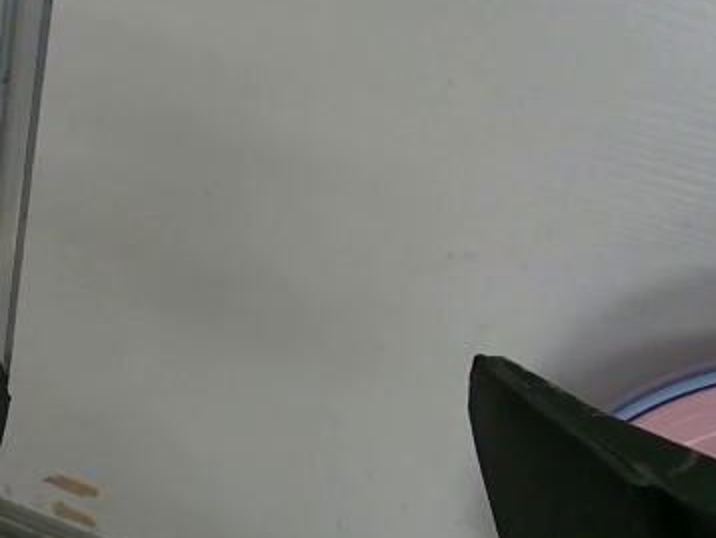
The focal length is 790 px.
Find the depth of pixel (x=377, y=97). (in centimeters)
Approx. 32.6 centimeters.

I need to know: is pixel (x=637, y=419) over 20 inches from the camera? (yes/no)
No.

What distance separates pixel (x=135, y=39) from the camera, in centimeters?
Approx. 33.7 centimeters.

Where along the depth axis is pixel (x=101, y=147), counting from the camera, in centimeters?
Approx. 35.3 centimeters.

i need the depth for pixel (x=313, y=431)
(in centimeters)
Approx. 37.2 centimeters.

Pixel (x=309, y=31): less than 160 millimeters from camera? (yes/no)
No.

